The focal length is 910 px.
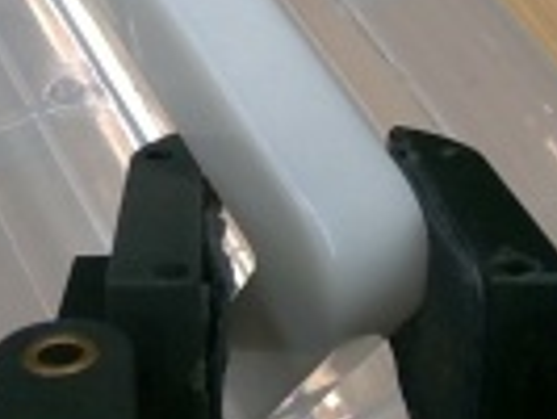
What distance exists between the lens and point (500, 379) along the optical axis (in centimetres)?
8.1

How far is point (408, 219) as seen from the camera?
9.5 centimetres

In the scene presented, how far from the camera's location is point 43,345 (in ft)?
0.237

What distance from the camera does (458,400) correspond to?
84mm

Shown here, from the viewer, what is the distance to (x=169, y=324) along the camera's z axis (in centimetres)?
7.8

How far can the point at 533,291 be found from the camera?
7.9cm

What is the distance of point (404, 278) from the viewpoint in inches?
3.68

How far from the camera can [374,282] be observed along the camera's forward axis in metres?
0.092
